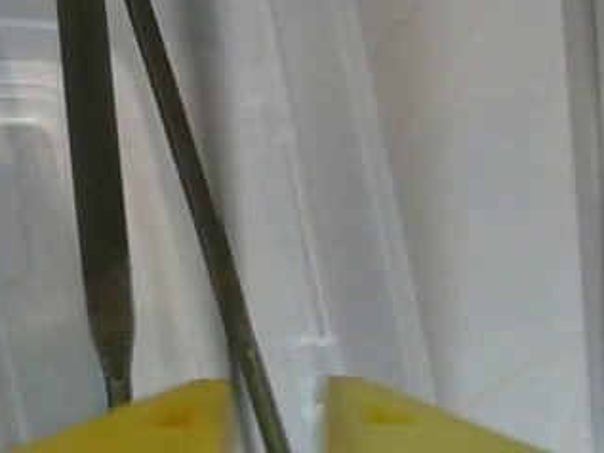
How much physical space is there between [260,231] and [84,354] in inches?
2.57

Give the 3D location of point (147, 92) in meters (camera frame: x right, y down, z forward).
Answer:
(-0.047, -0.041, 0.225)

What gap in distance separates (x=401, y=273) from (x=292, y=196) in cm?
4.9

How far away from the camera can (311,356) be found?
0.250 m

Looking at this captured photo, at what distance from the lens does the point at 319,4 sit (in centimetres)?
25.1

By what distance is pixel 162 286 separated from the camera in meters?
0.227

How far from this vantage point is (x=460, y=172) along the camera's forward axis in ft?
0.908

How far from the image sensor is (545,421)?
29.3 centimetres

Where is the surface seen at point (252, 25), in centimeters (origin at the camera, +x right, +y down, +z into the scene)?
(-1.6, -6.6, 24.0)

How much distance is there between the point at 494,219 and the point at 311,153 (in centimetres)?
7.9

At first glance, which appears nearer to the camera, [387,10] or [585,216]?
[387,10]

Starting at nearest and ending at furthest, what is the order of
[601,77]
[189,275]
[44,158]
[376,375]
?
[44,158] < [189,275] < [376,375] < [601,77]

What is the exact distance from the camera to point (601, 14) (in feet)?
1.098

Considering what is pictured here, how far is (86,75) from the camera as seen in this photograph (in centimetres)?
10.6

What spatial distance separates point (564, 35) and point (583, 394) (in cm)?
14.4

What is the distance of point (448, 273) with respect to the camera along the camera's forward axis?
0.900ft

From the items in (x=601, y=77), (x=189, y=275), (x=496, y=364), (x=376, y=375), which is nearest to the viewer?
(x=189, y=275)

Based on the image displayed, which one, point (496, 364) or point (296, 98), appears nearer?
point (296, 98)

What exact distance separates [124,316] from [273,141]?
14.7cm

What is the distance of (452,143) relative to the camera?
276mm

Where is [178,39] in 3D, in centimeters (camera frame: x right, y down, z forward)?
(-3.9, -5.9, 22.9)

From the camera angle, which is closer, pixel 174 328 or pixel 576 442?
pixel 174 328
